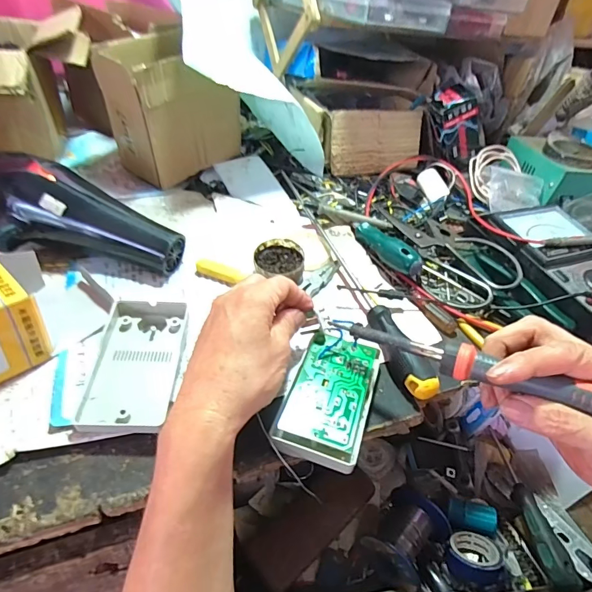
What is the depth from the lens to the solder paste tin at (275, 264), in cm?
44.2
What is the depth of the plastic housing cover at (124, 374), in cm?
33.0
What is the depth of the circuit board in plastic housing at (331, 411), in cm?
32.4
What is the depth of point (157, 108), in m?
0.488
